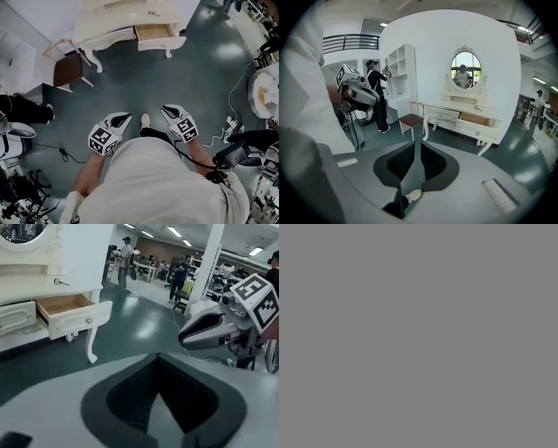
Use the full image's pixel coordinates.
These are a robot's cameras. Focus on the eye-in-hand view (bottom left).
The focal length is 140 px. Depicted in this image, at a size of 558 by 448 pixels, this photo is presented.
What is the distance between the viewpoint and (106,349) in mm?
1652

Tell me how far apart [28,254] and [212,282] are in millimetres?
3435

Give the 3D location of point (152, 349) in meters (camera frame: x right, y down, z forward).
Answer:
(0.174, 0.191, 1.889)

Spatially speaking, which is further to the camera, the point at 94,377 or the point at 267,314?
the point at 267,314

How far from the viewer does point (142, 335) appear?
6.947 feet

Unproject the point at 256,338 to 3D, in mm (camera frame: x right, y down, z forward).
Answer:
(210, 19, 203)

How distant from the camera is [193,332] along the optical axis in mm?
247

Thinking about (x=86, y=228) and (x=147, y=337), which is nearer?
(x=86, y=228)

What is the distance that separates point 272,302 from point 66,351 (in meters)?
1.631

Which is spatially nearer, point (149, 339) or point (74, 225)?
point (74, 225)

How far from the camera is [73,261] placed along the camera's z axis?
111.0 cm

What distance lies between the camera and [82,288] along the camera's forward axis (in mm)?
909

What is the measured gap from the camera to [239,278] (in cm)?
238.9

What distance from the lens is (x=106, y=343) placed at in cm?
174.5

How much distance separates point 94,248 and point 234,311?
4.946 ft

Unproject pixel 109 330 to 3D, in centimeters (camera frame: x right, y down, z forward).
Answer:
(-43.4, -7.5, 198.4)

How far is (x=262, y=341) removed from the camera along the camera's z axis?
0.213 m

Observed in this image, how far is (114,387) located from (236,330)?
213 mm

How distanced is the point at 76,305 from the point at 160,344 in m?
1.395

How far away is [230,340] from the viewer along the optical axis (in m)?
0.222

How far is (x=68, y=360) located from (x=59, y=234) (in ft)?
3.841

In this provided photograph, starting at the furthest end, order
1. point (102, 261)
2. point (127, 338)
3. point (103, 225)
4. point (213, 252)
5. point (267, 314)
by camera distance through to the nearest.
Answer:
point (213, 252)
point (127, 338)
point (102, 261)
point (103, 225)
point (267, 314)

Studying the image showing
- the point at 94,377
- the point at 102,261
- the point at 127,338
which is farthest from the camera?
the point at 127,338
